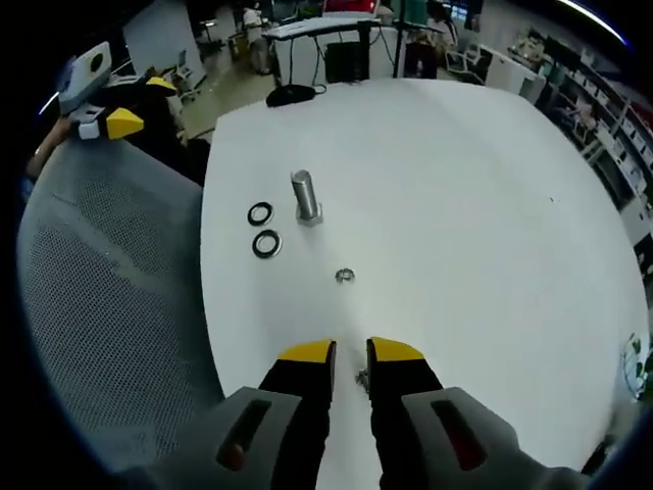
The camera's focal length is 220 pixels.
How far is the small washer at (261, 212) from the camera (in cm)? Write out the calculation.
Physical size ≈ 3.6 cm
Endpoints: (250, 224), (270, 204)
Size in the image = √((270 - 250)² + (224 - 204)²) = 28 px
Depth = focal length · physical size / size in the image = 220 · 3.6 / 28 = 28.3 cm
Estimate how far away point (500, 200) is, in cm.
26.8
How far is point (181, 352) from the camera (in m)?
0.172
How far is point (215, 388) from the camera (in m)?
0.181
